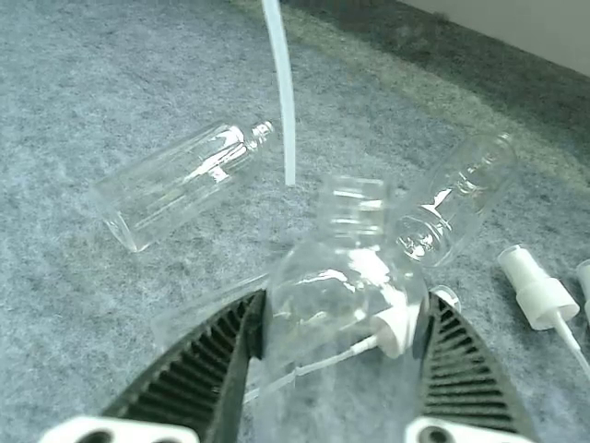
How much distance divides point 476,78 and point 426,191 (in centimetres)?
15.5

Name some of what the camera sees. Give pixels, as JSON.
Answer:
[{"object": "tube", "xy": [285, 92]}, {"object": "clear bottle", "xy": [343, 277]}]

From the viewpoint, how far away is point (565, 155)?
11.83 inches

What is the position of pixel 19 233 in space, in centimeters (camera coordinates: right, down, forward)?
(-15.6, 0.6, 22.7)

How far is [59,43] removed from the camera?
354mm

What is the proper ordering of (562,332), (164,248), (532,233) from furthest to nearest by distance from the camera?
(532,233), (164,248), (562,332)

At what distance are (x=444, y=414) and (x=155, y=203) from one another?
20.8 centimetres

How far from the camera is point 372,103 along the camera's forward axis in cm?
32.7

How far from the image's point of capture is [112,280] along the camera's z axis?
0.212 m

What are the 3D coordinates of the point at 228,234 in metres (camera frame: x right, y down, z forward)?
(-0.044, 0.007, 0.236)

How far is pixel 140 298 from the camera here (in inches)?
8.15

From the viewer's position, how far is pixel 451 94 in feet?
1.121

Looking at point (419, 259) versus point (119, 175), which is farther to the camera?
point (119, 175)

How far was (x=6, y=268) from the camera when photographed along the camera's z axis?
0.697 ft

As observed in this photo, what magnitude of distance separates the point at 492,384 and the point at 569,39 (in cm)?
39.9

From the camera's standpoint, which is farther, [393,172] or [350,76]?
[350,76]

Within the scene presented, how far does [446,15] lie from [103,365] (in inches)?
17.28

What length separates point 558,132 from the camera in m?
0.318
